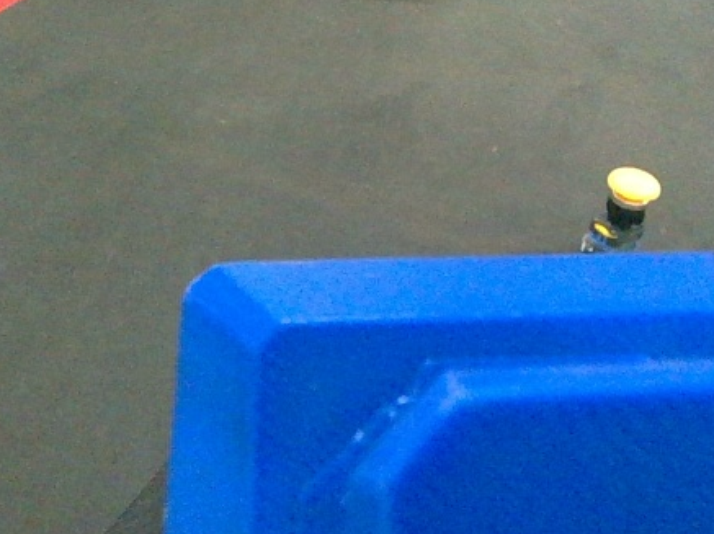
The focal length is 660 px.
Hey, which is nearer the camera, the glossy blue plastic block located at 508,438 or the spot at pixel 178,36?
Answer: Weighing the glossy blue plastic block located at 508,438 against the spot at pixel 178,36 for camera distance, the nearer is the glossy blue plastic block located at 508,438.
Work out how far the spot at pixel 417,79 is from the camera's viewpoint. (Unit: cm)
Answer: The estimated depth of the spot at pixel 417,79 from the camera is 81.2 cm.
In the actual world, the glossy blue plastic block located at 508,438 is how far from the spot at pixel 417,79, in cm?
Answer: The glossy blue plastic block located at 508,438 and the spot at pixel 417,79 are 80.2 cm apart.
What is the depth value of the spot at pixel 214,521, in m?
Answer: The distance between the lens and the spot at pixel 214,521 is 0.071 m.
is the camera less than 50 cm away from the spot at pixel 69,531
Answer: Yes.
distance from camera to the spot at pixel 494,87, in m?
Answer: The spot at pixel 494,87 appears at a camera distance of 0.811 m.
